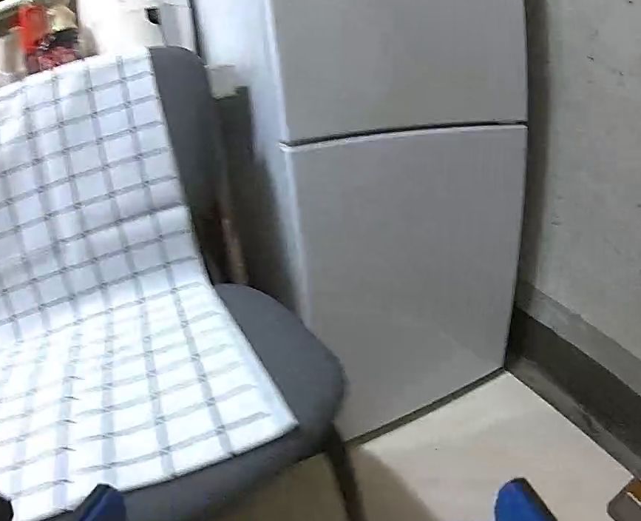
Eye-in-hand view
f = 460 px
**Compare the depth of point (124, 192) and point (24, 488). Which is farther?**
point (124, 192)

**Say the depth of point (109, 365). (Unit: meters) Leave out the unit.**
0.437

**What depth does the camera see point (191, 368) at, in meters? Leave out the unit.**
0.412

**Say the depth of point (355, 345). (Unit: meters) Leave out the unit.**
0.790

